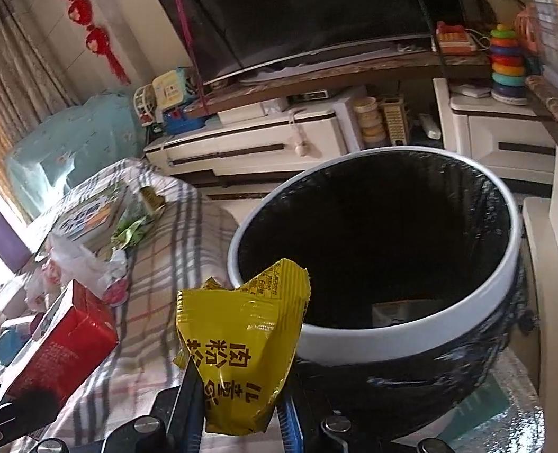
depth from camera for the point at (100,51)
Roughly 162.7 cm from the viewpoint.
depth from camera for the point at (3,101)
Roughly 169.3 cm from the viewpoint.
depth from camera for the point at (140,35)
Roughly 163.5 cm from the viewpoint.
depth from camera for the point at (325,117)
Roughly 112.6 cm from the viewpoint.
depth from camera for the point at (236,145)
Roughly 139.7 cm from the viewpoint.
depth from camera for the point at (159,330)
Roughly 22.0 cm from the viewpoint.
